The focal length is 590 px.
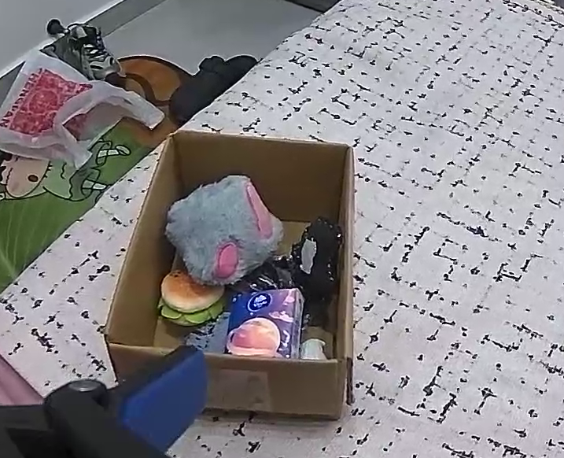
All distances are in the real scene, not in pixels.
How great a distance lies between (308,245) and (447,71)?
0.37 metres

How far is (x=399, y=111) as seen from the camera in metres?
0.63

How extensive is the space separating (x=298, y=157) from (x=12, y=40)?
3.893 ft

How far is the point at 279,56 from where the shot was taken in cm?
69.1

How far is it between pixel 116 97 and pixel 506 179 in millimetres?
938

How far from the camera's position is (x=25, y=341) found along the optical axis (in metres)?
0.43

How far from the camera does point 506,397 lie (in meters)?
0.40

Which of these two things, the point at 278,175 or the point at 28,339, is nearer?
the point at 28,339

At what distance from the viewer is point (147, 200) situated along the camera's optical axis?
1.381 ft

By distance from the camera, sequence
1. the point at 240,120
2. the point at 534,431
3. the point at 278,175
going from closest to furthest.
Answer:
the point at 534,431, the point at 278,175, the point at 240,120

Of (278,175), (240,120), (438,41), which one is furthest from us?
(438,41)

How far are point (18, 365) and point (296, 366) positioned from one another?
0.766 feet

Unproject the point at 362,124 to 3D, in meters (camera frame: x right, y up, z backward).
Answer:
(0.084, 0.111, -0.614)

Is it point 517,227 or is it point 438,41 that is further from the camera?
point 438,41

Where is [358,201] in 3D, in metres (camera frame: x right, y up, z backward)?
(0.071, 0.026, -0.544)

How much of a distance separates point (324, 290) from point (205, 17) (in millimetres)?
1419

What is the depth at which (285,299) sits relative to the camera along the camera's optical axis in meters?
0.41

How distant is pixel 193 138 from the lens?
1.537 feet

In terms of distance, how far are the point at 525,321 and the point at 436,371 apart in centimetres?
8.9

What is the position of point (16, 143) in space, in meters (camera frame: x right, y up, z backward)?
(-0.588, 0.177, -1.182)

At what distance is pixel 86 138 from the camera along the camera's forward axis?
1.22 m

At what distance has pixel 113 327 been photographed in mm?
358
